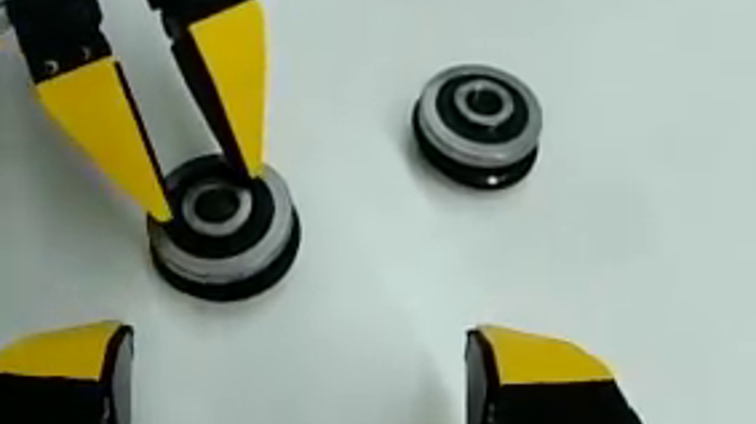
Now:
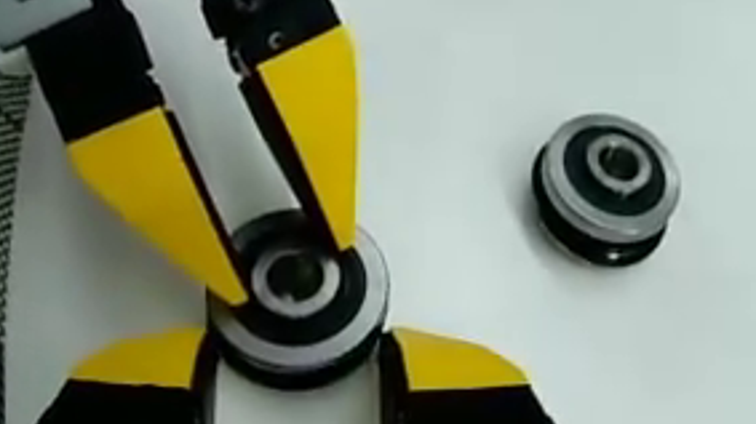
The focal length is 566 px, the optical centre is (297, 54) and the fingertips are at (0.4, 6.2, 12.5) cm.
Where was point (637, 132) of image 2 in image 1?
[501, 76]
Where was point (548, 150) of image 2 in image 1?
[425, 95]
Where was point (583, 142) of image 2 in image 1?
[453, 87]
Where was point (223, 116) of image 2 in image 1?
[158, 71]
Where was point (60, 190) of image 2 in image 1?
[24, 139]
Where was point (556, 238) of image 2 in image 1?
[434, 167]
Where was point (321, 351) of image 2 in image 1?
[238, 264]
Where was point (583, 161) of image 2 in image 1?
[452, 102]
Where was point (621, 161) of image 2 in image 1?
[487, 101]
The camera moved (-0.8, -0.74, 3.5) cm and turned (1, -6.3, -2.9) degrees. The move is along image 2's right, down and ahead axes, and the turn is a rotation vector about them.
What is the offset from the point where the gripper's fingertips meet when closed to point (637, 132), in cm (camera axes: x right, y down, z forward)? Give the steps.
In image 1: (501, 76)
Lens distortion: too large to triangulate
Estimated depth ≈ 14.1 cm
Right of the camera ≈ 9.8 cm
Down from the camera ≈ 2.2 cm
Offset = (right, down, depth) - fingertips = (9.8, 2.2, 14.1) - (0.4, 6.2, 12.5) = (9.4, -4.0, 1.6) cm
Would the fingertips close on that exact spot? no
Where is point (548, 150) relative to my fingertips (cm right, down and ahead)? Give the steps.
In image 1: (425, 95)
Lens distortion: too large to triangulate
Estimated depth ≈ 14.0 cm
Right of the camera ≈ 6.8 cm
Down from the camera ≈ 2.6 cm
Offset = (right, down, depth) - fingertips = (6.8, 2.6, 14.0) - (0.4, 6.2, 12.5) = (6.4, -3.6, 1.5) cm
Would the fingertips close on that exact spot? no
